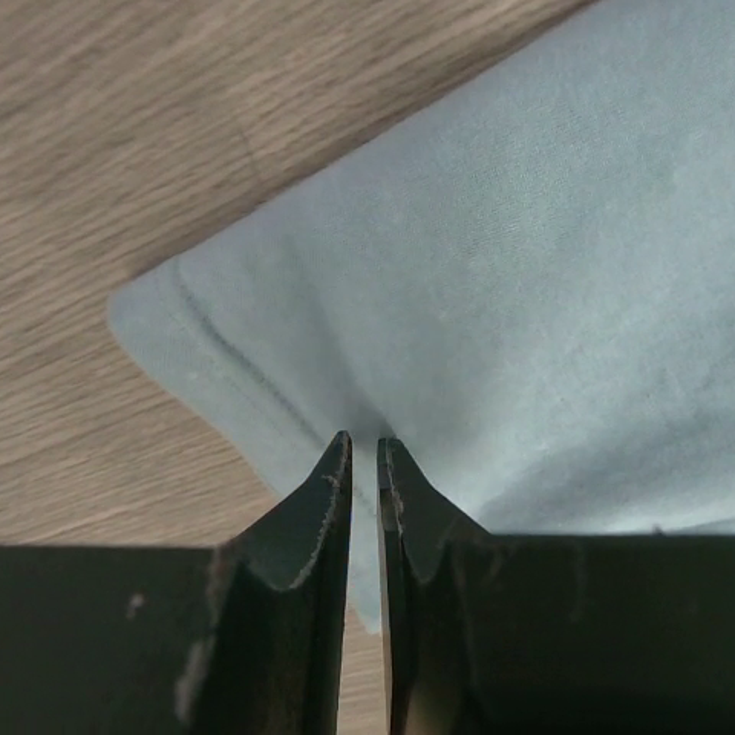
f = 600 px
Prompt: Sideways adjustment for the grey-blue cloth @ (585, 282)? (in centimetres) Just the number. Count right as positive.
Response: +4.9

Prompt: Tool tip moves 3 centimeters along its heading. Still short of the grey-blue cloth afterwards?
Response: No

